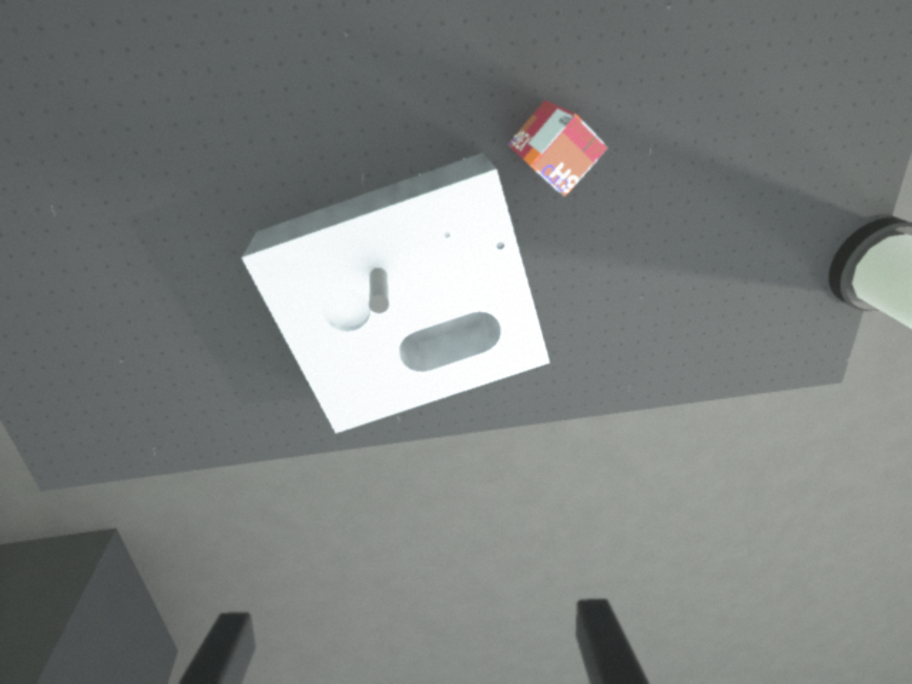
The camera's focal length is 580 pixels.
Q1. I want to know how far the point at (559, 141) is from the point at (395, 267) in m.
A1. 0.15 metres

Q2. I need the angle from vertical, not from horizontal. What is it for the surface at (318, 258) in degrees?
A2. 90°

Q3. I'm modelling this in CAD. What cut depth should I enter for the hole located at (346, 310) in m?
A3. 0.01 metres

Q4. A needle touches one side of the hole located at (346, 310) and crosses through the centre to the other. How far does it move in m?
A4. 0.04 metres

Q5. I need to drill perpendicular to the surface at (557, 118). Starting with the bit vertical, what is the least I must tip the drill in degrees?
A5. 90°

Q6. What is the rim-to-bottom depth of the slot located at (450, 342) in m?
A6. 0.05 metres

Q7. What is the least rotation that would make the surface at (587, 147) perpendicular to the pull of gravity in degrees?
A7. 0°

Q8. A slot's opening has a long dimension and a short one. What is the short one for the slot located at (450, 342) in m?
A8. 0.04 metres

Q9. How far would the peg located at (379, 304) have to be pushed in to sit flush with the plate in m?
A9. 0.05 metres

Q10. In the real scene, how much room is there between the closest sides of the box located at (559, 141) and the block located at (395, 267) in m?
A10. 0.02 metres

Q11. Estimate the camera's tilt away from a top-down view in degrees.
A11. 30°

